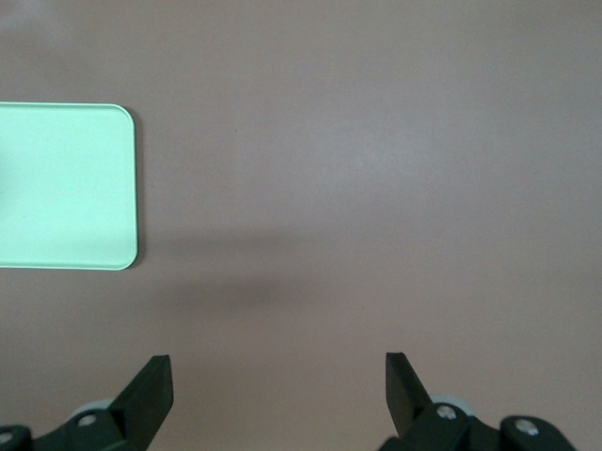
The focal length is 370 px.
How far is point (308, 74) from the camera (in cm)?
56.2
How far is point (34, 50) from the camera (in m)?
0.568
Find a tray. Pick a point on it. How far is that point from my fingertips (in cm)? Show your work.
Where the fingertips would meet: pixel (279, 359), depth ≈ 16.4 cm
Tray: pixel (68, 154), depth ≈ 58.3 cm
Forward = object depth - fingertip depth = 58.3 - 16.4 = 41.9 cm
Right of the fingertips ≈ -36.9 cm
Down from the fingertips ≈ -17.7 cm
Total distance = sqrt(forward^2 + right^2 + down^2) = sqrt(41.9^2 + (-36.9)^2 + (-17.7)^2) = 58.6 cm
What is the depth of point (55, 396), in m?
0.633
